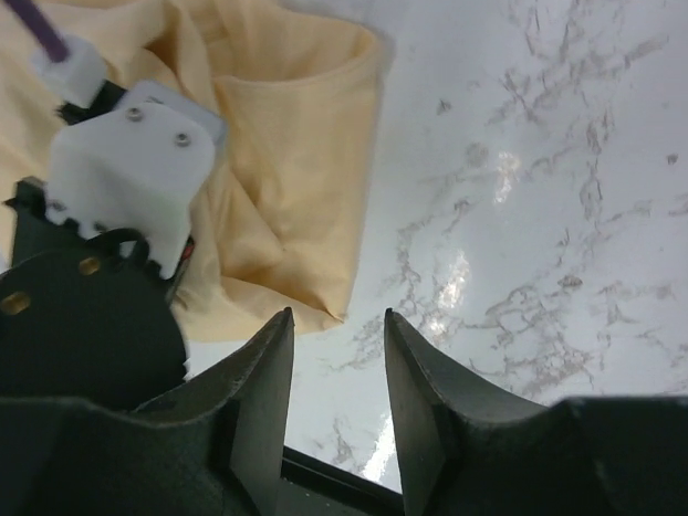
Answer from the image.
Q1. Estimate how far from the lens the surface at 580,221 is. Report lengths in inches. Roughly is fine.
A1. 10 in

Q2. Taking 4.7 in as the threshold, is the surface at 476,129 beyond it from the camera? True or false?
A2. True

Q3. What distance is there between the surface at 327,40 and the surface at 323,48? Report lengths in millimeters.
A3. 5 mm

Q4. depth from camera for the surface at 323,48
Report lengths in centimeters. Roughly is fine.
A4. 24 cm

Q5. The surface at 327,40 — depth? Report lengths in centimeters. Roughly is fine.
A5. 24 cm

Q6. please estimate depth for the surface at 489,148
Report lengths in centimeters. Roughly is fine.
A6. 24 cm

